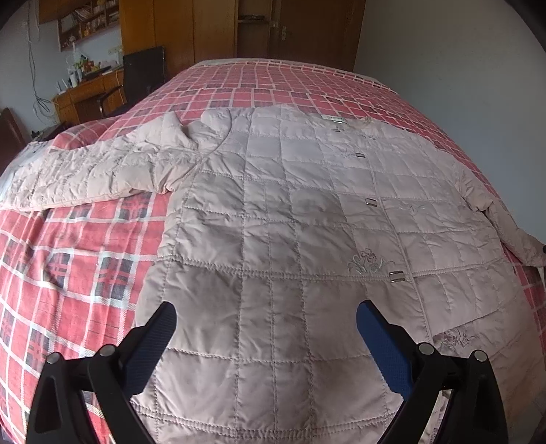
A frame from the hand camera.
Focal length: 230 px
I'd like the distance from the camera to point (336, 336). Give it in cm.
14.1 cm.
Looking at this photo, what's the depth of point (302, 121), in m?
0.369 m.
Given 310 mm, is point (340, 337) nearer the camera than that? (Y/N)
Y.
